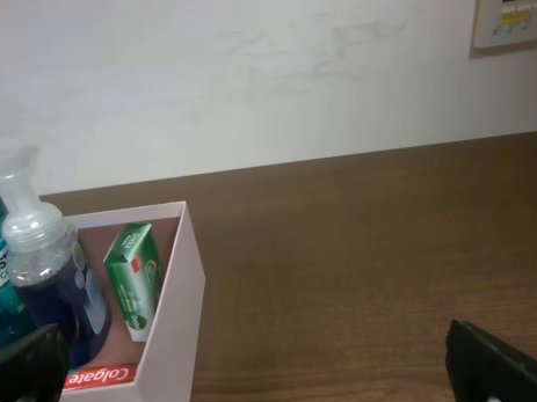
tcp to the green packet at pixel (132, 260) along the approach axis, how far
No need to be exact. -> 17cm
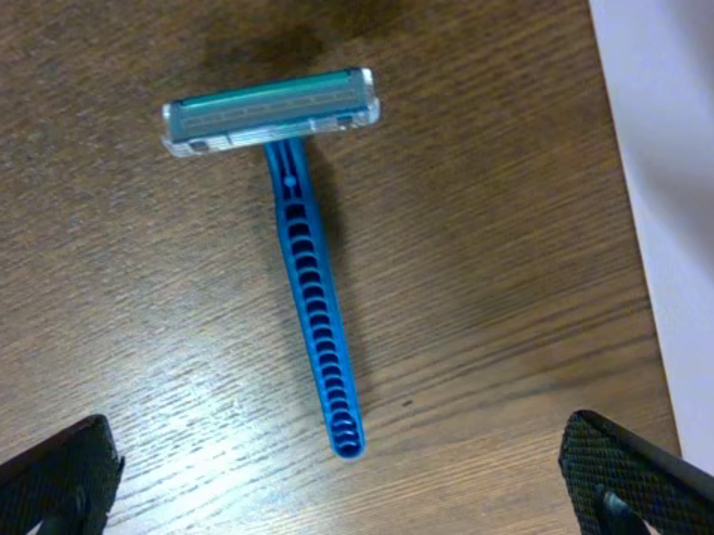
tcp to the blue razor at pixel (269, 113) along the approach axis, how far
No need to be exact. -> 3cm
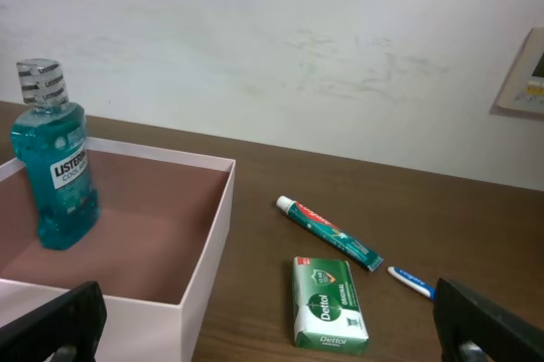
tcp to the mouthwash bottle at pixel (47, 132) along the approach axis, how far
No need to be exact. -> 19cm
